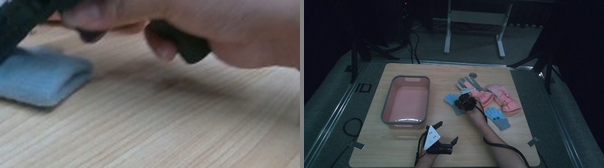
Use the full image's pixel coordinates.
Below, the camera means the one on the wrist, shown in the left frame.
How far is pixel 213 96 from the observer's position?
0.831 ft

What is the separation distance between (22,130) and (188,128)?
0.095 m

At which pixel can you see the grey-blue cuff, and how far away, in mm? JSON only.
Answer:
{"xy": [34, 76], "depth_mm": 227}

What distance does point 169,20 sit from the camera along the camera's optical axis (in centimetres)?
20.5

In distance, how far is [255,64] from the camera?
21.7 cm

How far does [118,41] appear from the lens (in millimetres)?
317

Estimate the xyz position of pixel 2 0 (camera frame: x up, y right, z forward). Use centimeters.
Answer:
(7.3, -12.9, 31.2)

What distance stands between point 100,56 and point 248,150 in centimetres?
13.7

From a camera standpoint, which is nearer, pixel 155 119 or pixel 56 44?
pixel 155 119

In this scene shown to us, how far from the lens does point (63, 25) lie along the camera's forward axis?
334 millimetres

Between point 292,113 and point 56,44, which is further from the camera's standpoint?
point 56,44

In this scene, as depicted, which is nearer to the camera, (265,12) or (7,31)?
(265,12)

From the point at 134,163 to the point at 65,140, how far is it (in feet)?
0.133

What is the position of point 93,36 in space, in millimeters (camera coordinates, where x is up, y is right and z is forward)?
(29, -34, 217)

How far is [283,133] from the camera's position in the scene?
226 millimetres

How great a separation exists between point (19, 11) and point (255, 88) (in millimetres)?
171

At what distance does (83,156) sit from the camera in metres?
0.189

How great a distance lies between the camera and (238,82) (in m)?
0.274
